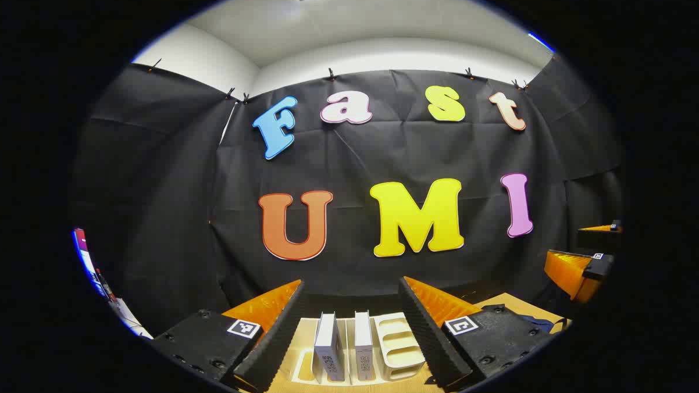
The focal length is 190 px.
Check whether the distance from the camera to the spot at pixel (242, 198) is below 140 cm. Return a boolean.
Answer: true
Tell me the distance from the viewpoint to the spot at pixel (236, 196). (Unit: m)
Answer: 0.665 m
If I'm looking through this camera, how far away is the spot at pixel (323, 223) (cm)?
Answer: 62.7 cm
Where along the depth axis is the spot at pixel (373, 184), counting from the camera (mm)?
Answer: 642 mm
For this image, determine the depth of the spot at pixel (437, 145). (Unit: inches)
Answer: 25.9 in
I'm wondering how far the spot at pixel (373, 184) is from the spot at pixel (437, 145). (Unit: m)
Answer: 0.325 m
